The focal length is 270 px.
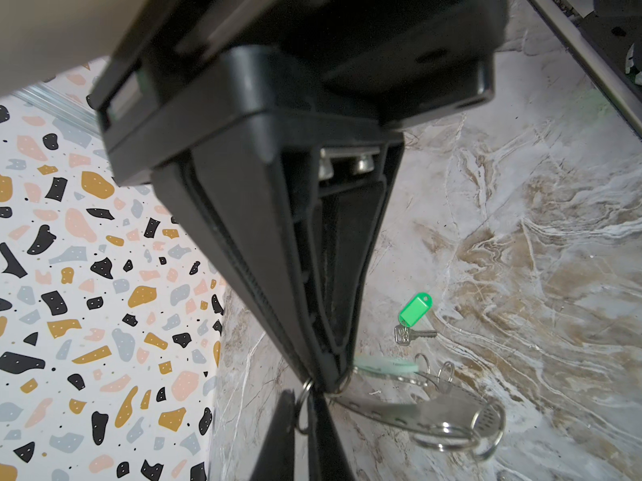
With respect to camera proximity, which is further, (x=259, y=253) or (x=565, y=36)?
(x=565, y=36)

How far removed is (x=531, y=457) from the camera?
24.5 cm

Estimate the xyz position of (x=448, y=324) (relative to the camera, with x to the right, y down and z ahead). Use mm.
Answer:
(147, 92, 324)

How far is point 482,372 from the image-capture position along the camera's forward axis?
0.29 m

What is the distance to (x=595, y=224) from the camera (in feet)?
0.90

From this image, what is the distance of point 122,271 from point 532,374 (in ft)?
2.28

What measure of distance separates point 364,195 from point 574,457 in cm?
29.8

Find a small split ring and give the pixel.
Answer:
[302, 401]

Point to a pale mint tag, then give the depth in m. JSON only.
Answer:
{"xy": [385, 366], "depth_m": 0.351}

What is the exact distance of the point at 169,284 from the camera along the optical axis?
2.017ft

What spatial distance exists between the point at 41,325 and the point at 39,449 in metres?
0.18

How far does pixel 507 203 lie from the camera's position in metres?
0.33

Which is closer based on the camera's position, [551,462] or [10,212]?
[551,462]

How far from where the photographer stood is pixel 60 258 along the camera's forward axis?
47.6cm

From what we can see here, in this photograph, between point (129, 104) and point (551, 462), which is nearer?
point (129, 104)

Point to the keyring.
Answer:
(419, 412)

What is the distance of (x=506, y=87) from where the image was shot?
1.239 ft

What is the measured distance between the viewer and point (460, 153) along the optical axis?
38.7 centimetres

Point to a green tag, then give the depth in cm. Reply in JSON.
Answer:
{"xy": [415, 310], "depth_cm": 35.1}

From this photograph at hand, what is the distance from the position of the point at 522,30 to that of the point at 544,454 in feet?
1.51

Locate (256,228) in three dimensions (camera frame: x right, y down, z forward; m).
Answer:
(-0.014, -0.002, 0.056)
